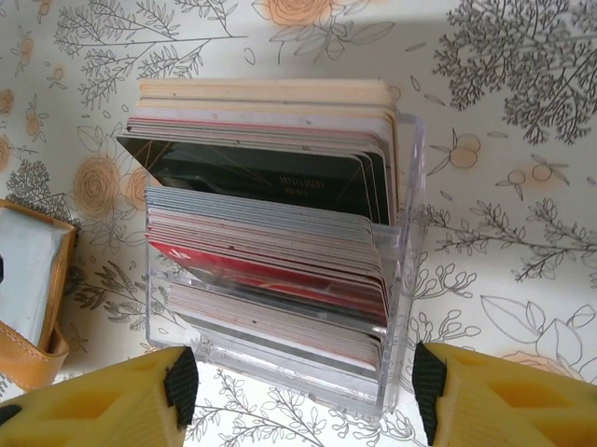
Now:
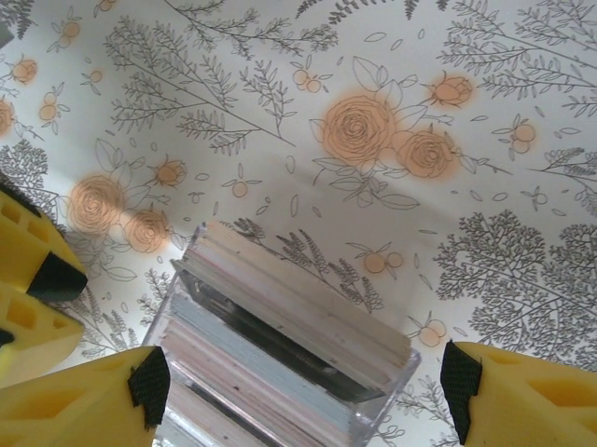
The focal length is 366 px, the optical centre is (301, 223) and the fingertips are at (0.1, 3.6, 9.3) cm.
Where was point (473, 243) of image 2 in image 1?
[472, 32]
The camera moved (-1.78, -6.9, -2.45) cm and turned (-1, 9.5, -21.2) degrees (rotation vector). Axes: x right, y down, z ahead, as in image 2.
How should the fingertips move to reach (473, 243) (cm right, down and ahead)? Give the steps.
In image 1: (472, 32)
Lens distortion: small
Without the rotation = (472, 32) rotated by (1, -9.5, 21.2) degrees = (458, 98)
Parallax in y = 98 - 243 = -145 px
Pixels from centre = 98 - 223 = -125 px
Depth = (focal length * move down - pixels from centre * move ahead) / parallax = (366 * (-6.9) - (-125) * (-2.45)) / (-145) = (-2525.4 - 306.25) / (-145) = -2831.65 / (-145) = 19.5 cm
Right of the camera = (x - centre x) * depth / focal length = (473 - 301) * 19.5 / 366 = 9.2 cm
Down from the camera = (y - centre y) * depth / focal length = (243 - 223) * 19.5 / 366 = 1.1 cm
From the fingertips = (right, down, depth) - fingertips = (9.2, 1.1, 19.5) - (0.1, 3.6, 9.3) = (9.1, -2.5, 10.2) cm
Between the fingers? no
